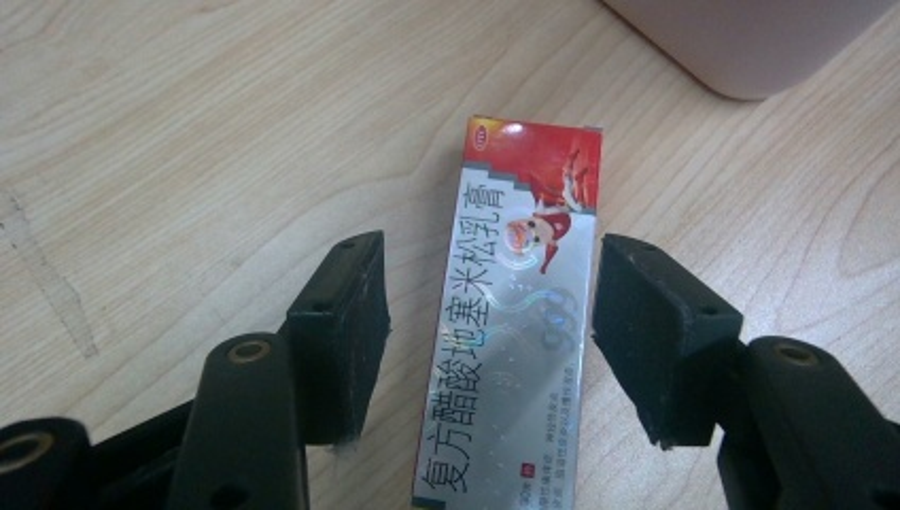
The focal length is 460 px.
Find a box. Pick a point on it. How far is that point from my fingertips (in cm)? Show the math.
Where the fingertips would meet: pixel (491, 281), depth ≈ 11.2 cm
Box: pixel (497, 440), depth ≈ 11.3 cm
Ahead = object depth - fingertip depth = 11.3 - 11.2 = 0.1 cm
Right of the fingertips ≈ 0.2 cm
Down from the fingertips ≈ 3.9 cm
Total distance = sqrt(ahead^2 + right^2 + down^2) = sqrt(0.1^2 + 0.2^2 + 3.9^2) = 3.9 cm
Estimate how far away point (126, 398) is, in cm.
14.4
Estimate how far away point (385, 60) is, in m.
0.169
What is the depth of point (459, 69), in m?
0.167
